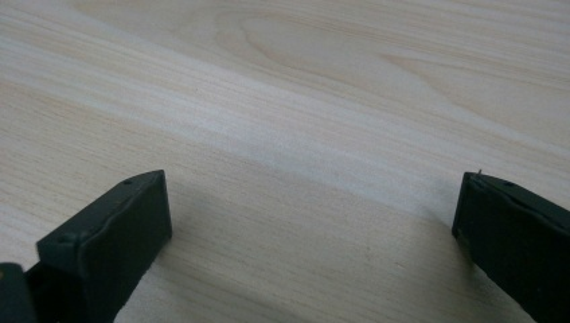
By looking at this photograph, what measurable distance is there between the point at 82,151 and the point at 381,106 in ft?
0.394

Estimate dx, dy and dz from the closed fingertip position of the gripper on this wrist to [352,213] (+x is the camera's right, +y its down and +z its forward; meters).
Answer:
(0.015, 0.011, -0.012)

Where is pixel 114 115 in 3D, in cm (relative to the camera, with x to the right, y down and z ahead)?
(-7.0, -1.9, 12.0)

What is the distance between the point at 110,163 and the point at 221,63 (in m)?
0.062

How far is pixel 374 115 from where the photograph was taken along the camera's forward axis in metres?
0.120

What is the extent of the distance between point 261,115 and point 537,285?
3.81 inches

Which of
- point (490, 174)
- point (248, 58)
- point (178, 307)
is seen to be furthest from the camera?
point (248, 58)

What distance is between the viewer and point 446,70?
0.428ft

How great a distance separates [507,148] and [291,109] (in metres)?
0.086

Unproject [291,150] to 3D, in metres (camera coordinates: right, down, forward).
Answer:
(0.003, -0.004, 0.112)

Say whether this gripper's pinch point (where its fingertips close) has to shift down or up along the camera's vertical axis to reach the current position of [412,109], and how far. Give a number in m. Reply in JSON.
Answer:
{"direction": "up", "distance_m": 0.028}

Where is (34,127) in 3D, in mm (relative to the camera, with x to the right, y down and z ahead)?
(-101, -14, 117)

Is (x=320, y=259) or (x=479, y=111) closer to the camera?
(x=320, y=259)

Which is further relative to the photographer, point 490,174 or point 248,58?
point 248,58

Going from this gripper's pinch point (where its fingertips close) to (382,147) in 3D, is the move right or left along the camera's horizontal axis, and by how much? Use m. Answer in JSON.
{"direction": "right", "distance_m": 0.029}

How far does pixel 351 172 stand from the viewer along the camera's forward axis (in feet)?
0.353

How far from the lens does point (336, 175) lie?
0.352 feet

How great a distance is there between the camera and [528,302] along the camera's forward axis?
0.210ft

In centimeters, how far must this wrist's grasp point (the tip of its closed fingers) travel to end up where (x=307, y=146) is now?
1.2

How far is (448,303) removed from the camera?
0.289ft

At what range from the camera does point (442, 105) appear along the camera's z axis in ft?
0.399

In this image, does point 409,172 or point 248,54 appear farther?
point 248,54

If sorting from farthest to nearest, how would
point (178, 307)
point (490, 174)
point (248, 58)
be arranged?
point (248, 58), point (490, 174), point (178, 307)

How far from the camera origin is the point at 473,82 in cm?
12.7

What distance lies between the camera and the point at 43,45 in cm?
13.9

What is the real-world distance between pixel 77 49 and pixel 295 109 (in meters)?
0.109

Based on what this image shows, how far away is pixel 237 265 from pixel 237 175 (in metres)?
0.032
